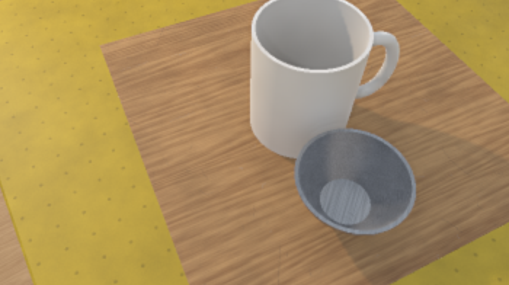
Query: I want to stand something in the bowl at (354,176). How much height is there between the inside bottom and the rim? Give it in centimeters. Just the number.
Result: 3.4
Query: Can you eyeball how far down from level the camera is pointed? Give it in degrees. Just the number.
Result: 55
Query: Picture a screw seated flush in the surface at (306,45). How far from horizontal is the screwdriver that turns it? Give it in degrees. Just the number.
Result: 0
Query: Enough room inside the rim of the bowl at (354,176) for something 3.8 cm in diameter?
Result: yes
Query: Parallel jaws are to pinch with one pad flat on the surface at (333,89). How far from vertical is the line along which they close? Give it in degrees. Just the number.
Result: 89
